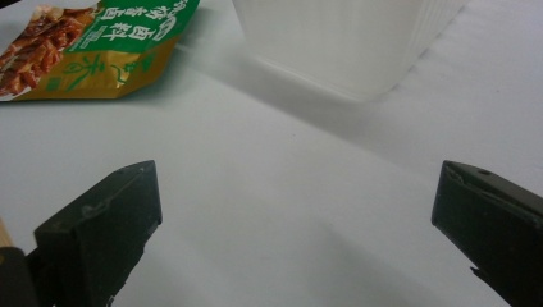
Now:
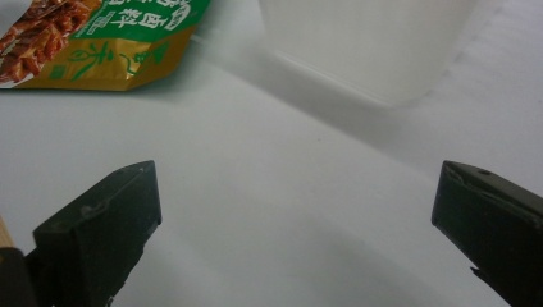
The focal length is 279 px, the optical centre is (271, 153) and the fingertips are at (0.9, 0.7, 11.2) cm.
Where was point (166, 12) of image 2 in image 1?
[154, 25]
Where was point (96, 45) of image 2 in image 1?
[89, 57]
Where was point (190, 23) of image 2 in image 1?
[174, 34]
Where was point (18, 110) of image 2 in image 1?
[16, 121]
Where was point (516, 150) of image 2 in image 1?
[476, 137]
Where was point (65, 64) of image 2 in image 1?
[61, 76]
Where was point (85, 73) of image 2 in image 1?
[78, 84]
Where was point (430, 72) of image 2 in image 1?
[391, 67]
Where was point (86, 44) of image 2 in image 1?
[79, 57]
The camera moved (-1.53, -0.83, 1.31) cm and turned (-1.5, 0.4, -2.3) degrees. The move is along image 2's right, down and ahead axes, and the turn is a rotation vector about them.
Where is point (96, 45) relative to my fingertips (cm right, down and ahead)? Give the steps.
In image 1: (89, 57)
Lens distortion: small
Without the rotation = (89, 57) rotated by (1.5, -0.4, 2.3) degrees = (89, 41)
Disparity in x = 89 - 96 = -7 px, too small to triangulate
Depth ≈ 24.1 cm
Right of the camera = (x - centre x) * depth / focal length = (96 - 271) * 24.1 / 279 = -15.1 cm
Down from the camera = (y - centre y) * depth / focal length = (45 - 153) * 24.1 / 279 = -9.3 cm
From the fingertips = (right, down, depth) - fingertips = (-15.1, -9.3, 24.1) - (0.9, 0.7, 11.2) = (-16.0, -10.0, 12.9) cm
Between the fingers? no
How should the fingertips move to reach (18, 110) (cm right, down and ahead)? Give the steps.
In image 1: (16, 121)
Lens distortion: small
Without the rotation = (16, 121) rotated by (1.5, -0.4, 2.3) degrees = (13, 103)
Disparity in y = 103 - 110 = -7 px, too small to triangulate
Depth ≈ 22.0 cm
Right of the camera ≈ -20.1 cm
Down from the camera ≈ -3.4 cm
From the fingertips = (right, down, depth) - fingertips = (-20.1, -3.4, 22.0) - (0.9, 0.7, 11.2) = (-21.0, -4.1, 10.8) cm
Between the fingers? no
